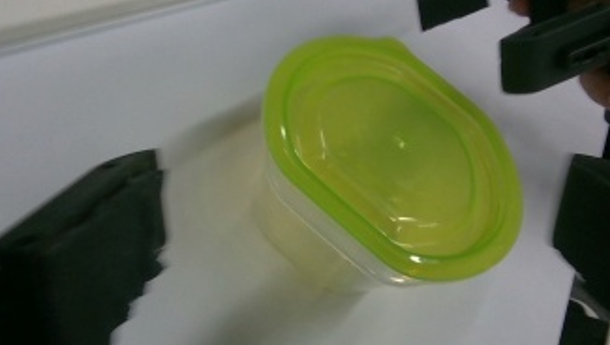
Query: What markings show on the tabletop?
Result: None, it's plain white
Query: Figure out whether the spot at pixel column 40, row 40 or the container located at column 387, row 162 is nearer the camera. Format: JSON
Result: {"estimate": "container located at column 387, row 162"}
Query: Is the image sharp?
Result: No, the image looks somewhat soft and grainy.
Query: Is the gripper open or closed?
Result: Open
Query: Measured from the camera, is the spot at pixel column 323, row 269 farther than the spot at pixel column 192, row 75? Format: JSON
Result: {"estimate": false}
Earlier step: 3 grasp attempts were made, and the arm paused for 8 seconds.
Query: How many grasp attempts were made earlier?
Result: There were 3 grasp attempts made earlier.
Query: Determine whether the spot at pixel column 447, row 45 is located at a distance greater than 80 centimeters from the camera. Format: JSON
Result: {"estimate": false}
